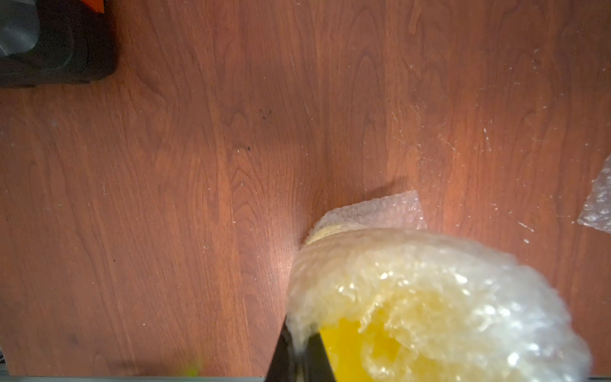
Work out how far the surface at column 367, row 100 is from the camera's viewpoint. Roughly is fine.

215 mm

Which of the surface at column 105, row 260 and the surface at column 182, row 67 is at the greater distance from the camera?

the surface at column 105, row 260

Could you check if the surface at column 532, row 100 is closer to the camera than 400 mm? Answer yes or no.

yes

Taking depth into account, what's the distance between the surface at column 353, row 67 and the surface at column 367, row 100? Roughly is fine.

32 mm

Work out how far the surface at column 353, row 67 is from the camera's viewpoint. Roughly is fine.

211 mm

